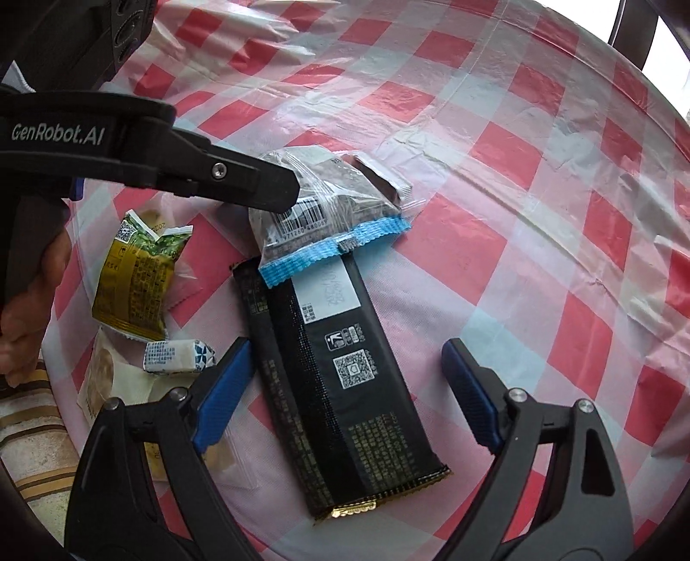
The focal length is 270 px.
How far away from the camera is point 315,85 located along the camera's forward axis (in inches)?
9.00

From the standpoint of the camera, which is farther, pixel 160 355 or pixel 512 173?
pixel 512 173

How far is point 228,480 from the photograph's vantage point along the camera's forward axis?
0.280 ft

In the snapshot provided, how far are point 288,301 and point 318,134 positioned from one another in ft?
0.461

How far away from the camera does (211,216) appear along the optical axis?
153mm

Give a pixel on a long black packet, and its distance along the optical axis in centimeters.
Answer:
(341, 380), 9.7 centimeters

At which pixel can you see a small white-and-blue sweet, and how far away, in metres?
(177,356), 0.094 metres

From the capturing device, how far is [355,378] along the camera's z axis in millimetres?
98

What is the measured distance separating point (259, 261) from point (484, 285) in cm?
11.8

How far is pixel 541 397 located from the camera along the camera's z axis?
102 mm

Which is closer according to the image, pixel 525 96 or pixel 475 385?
pixel 475 385

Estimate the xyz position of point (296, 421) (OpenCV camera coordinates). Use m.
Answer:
(-0.021, 0.061, 0.092)

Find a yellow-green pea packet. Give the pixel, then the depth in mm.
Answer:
[138,285], 101 mm

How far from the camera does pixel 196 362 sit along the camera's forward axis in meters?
0.094

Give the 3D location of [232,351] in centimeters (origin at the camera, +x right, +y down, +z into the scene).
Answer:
(-4.7, 3.4, 9.7)

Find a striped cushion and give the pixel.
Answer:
(30, 432)

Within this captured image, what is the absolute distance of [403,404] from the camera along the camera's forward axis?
9.3cm

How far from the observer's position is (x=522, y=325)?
12.1cm

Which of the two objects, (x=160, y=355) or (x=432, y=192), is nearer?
(x=160, y=355)

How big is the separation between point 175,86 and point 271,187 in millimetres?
346

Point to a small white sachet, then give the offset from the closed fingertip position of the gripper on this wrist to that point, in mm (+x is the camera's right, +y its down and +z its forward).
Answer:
[384,181], offset (18, -84, 10)

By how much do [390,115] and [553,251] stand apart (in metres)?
0.167
